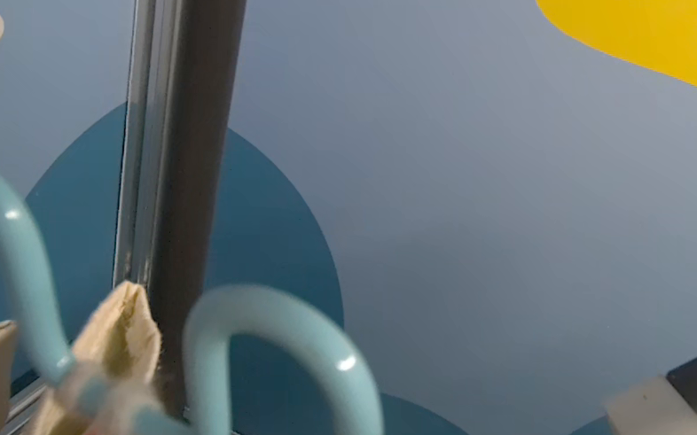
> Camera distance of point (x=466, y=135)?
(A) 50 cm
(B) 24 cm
A
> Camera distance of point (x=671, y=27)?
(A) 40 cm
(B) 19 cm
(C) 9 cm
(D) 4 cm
A
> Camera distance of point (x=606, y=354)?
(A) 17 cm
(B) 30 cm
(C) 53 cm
C
